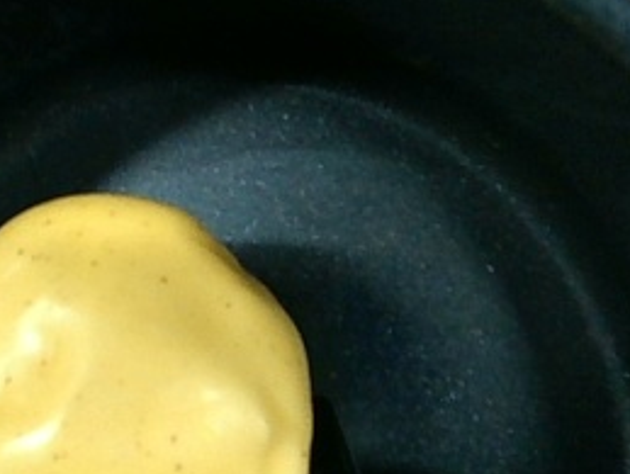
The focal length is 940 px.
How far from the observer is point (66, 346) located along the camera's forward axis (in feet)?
0.440

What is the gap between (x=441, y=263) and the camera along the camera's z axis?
184 mm

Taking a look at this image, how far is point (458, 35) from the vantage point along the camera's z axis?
0.132 meters

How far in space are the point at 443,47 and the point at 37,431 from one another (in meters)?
0.081

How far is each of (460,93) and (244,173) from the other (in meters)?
0.049

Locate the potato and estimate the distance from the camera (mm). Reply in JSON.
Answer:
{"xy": [120, 441], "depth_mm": 133}

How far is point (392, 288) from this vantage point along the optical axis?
185 millimetres

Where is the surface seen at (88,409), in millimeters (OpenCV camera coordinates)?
(-32, 24, 133)

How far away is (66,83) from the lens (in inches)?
7.08

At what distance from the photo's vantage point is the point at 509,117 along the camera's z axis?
15.3cm

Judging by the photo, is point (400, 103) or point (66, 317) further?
point (400, 103)

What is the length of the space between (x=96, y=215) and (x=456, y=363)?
7.6 centimetres

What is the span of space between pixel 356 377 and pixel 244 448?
53 mm

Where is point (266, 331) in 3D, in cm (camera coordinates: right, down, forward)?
(-0.8, 1.4, 14.3)

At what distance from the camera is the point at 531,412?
18.1cm

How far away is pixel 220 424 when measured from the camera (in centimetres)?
13.5
